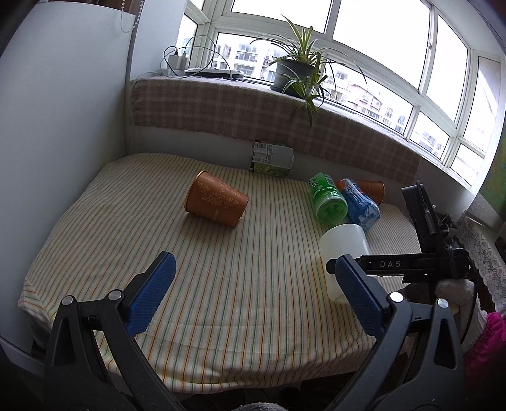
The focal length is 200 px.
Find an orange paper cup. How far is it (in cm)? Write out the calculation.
Position in the image: (218, 202)
Edge pixels: (189, 188), (242, 214)
Span in the image = √((242 - 189)² + (214 - 188)²) = 59 px
Actual span ≈ 8.6 cm
Depth = focal length × actual span / span in the image = 200 × 8.6 / 59 = 29.2 cm
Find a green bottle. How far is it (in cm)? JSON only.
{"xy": [327, 199], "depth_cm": 34.0}
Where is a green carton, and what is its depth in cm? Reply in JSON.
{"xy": [274, 158], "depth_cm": 44.2}
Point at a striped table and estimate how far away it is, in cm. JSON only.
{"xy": [221, 285], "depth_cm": 22.3}
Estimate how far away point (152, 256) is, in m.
0.227
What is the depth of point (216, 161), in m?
0.516
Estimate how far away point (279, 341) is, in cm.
17.6
